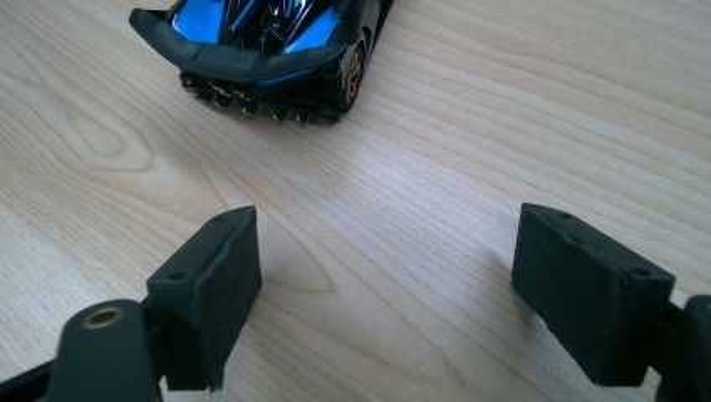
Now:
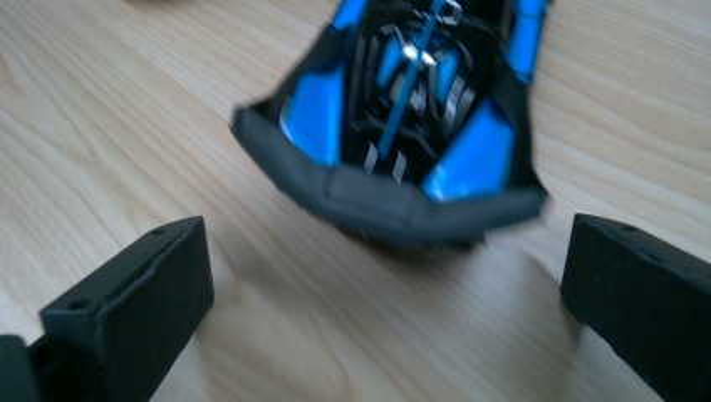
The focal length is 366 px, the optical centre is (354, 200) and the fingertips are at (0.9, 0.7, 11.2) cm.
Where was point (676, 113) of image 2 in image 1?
[509, 32]
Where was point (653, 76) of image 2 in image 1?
[495, 9]
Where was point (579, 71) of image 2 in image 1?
[439, 8]
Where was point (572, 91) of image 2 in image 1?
[431, 22]
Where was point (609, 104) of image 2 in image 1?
[458, 28]
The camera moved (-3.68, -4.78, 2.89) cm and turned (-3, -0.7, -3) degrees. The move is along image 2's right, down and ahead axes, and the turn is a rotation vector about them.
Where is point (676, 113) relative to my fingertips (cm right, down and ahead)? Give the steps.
Same point in image 1: (509, 32)
Lens distortion: small
Corrected for the turn = (509, 32) rotated by (3, 0.7, 3) degrees = (528, 16)
Disparity in x = 528 - 676 = -148 px
Pixels from centre = 528 - 354 = 174 px
Depth = (focal length * move right - pixels from centre * move ahead) / disparity = (366 * (-3.68) - 174 * 2.89) / (-148) = (-1346.88 - 502.86) / (-148) = -1849.74 / (-148) = 12.5 cm
Right of the camera = (x - centre x) * depth / focal length = (676 - 354) * 12.5 / 366 = 11.0 cm
Down from the camera = (y - centre y) * depth / focal length = (113 - 200) * 12.5 / 366 = -3.0 cm
From the fingertips = (right, down, depth) - fingertips = (11.0, -3.0, 12.5) - (0.9, 0.7, 11.2) = (10.1, -3.7, 1.3) cm
Would closing now pinch that exact spot? no
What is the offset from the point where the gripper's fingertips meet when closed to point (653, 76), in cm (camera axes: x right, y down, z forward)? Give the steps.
Same point in image 1: (495, 9)
Lens distortion: small
Corrected for the turn = (495, 9) rotated by (3, 0.7, 3) degrees = (515, -9)
Disparity in x = 515 - 653 = -138 px
Pixels from centre = 515 - 354 = 161 px
Depth = (focal length * move right - pixels from centre * move ahead) / disparity = (366 * (-3.68) - 161 * 2.89) / (-138) = (-1346.88 - 465.29) / (-138) = -1812.17 / (-138) = 13.1 cm
Right of the camera = (x - centre x) * depth / focal length = (653 - 354) * 13.1 / 366 = 10.7 cm
Down from the camera = (y - centre y) * depth / focal length = (76 - 200) * 13.1 / 366 = -4.4 cm
From the fingertips = (right, down, depth) - fingertips = (10.7, -4.4, 13.1) - (0.9, 0.7, 11.2) = (9.8, -5.1, 1.9) cm
Would closing now pinch that exact spot? no
